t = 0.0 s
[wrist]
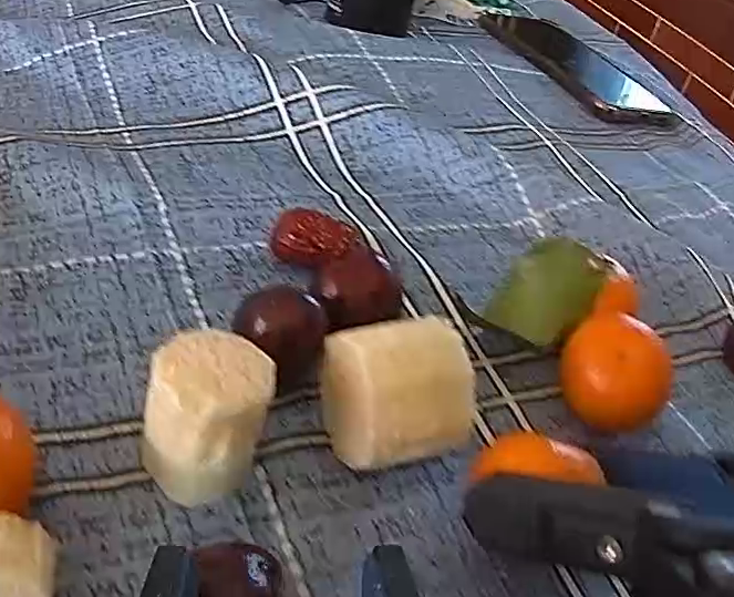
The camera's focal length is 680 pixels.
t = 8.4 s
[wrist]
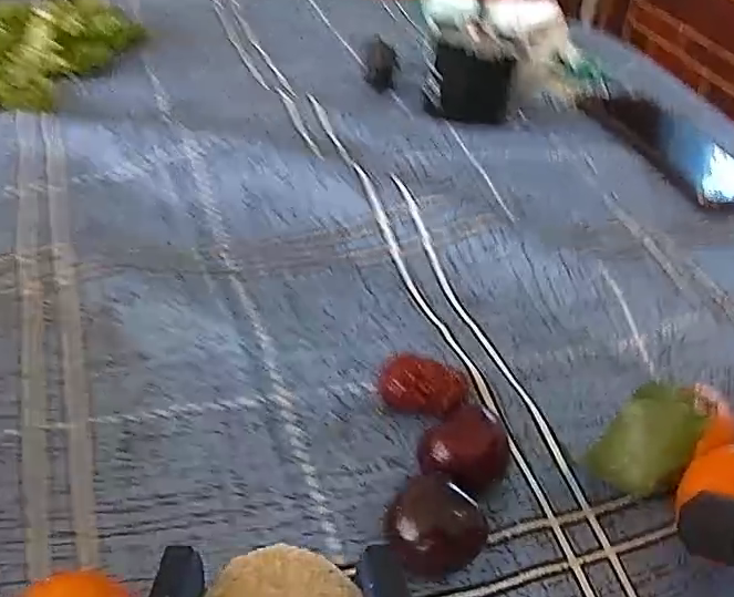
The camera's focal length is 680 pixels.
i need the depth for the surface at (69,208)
around 0.288 m
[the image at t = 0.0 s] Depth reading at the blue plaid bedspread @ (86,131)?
around 0.261 m
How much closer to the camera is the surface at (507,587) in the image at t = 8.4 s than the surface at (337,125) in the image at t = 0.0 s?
0.115 m
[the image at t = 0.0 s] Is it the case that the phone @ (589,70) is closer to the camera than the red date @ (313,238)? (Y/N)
N
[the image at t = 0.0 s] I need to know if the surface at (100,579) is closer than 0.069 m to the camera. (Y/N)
N
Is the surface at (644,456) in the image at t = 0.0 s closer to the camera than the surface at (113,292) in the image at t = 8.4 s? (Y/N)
Y
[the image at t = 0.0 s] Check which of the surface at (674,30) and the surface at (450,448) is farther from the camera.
the surface at (674,30)
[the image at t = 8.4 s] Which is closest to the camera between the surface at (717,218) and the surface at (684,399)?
the surface at (684,399)
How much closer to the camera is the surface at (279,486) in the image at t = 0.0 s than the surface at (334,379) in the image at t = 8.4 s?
0.069 m
